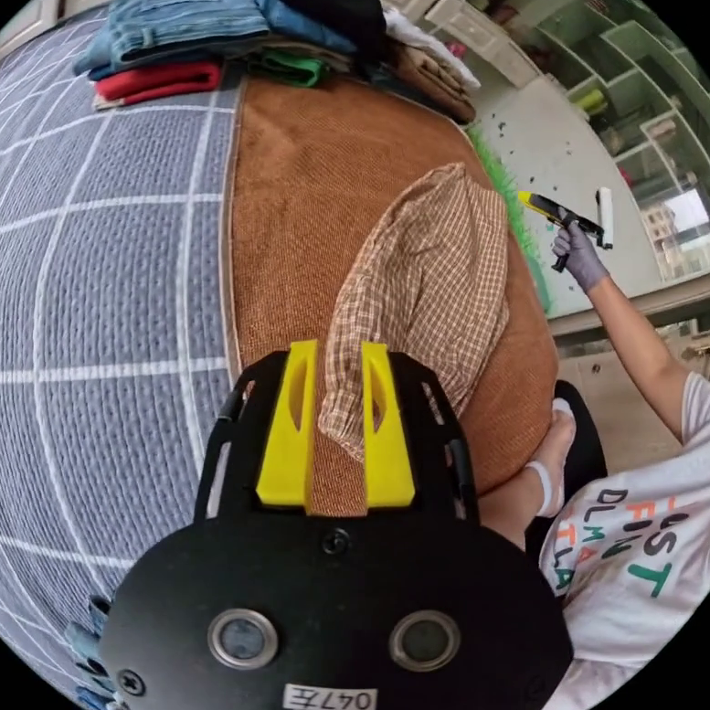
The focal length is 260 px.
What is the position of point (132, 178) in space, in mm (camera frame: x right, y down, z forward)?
(-392, -313, 278)

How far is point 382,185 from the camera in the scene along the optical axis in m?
0.527

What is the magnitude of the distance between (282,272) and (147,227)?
0.791 ft

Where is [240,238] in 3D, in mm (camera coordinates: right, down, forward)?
(-181, -185, 359)

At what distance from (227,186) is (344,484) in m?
0.544

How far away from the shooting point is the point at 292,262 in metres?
0.402

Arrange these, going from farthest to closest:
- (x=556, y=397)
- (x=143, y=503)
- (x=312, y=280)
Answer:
(x=556, y=397), (x=312, y=280), (x=143, y=503)

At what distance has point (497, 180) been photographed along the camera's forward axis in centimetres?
179.9

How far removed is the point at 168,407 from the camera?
0.281m

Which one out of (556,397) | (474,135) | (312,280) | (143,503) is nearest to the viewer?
(143,503)

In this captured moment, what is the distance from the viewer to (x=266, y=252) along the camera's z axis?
382 mm

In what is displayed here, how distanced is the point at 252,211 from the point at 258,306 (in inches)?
6.82

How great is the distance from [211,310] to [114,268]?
17.5cm

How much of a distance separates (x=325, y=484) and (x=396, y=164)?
2.453 ft

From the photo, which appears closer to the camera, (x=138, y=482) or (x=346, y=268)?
(x=138, y=482)

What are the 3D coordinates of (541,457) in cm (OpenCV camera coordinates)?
(54.0, 29.6, 60.0)

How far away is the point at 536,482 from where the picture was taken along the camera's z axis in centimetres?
54.0

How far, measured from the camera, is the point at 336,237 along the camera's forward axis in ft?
1.470

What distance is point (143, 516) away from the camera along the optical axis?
0.778 ft

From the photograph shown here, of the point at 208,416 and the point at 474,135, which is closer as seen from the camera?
the point at 208,416

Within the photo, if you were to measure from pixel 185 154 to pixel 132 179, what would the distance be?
0.374 ft

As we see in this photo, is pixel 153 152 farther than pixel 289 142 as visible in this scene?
No

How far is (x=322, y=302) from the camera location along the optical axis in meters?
0.410
